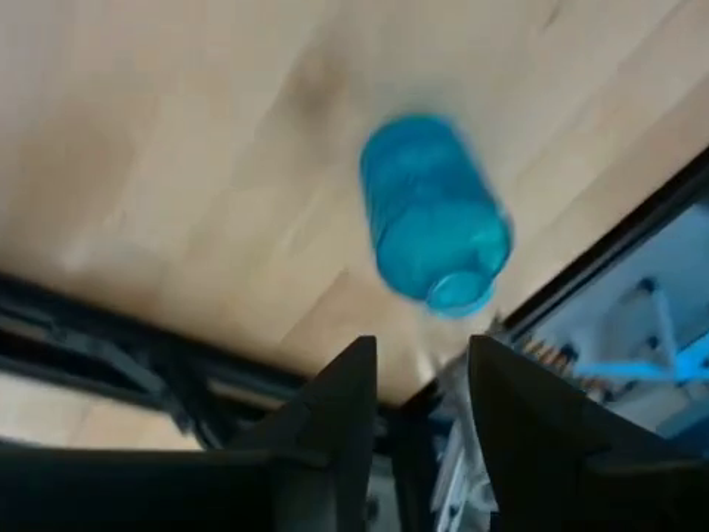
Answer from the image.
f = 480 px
Is distance camera to pixel (553, 390) smaller than 16 centimeters?
Yes
Is distance camera to pixel (68, 189) smaller than 11 centimeters?
No
Is distance camera to pixel (225, 178) smaller than 10 centimeters?
No
Is distance camera to pixel (402, 129) smaller than 20 centimeters?
No
Is distance camera to pixel (370, 147) smaller than 10 centimeters?
No
Is distance camera to pixel (179, 318) smaller than 20 centimeters?
No
Camera-to-pixel (390, 426) range?
43.9 centimeters
Between pixel (225, 178) and pixel (402, 129), how far is it?
10.5 centimeters
